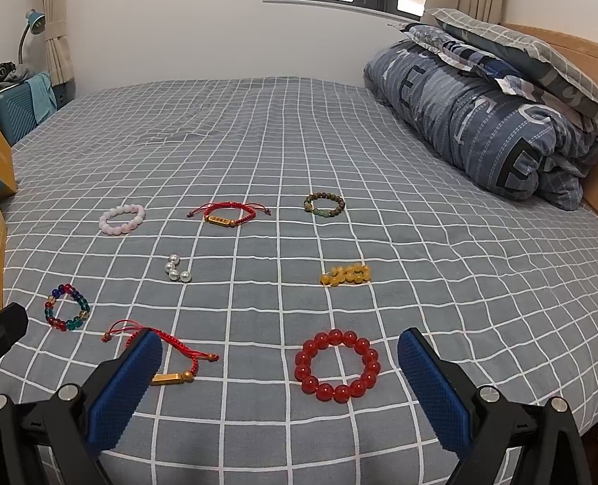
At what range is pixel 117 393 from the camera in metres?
0.066

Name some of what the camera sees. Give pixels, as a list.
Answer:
- pillow [526, 53]

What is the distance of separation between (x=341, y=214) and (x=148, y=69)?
1.208 m

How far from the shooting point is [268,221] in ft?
1.247

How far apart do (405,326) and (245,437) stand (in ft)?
0.593

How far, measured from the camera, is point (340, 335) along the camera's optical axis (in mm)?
253

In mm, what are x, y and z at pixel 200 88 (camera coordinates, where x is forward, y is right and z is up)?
(1008, -386, 626)

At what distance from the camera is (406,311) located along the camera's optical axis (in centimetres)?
28.1

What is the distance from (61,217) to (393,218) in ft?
1.705

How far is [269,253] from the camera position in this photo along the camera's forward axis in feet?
1.081

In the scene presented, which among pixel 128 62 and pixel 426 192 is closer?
pixel 426 192

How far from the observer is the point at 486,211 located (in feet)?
1.500

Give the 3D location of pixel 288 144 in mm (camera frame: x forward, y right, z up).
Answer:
(668, -24, 235)

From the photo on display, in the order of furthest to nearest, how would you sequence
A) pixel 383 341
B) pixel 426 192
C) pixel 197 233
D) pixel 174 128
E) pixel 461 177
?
1. pixel 174 128
2. pixel 461 177
3. pixel 426 192
4. pixel 197 233
5. pixel 383 341

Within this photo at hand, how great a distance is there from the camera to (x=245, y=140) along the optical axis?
0.673m

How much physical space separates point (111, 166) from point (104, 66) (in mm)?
960

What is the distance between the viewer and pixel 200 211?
38.7 centimetres

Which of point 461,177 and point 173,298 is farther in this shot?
point 461,177
